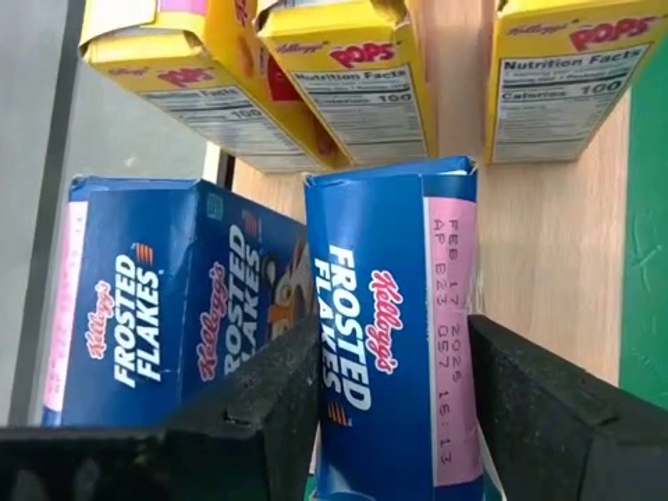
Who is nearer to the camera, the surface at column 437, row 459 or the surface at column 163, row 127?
the surface at column 437, row 459

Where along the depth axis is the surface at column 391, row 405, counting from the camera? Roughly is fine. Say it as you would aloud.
nine centimetres

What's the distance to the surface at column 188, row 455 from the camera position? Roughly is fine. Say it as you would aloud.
four centimetres

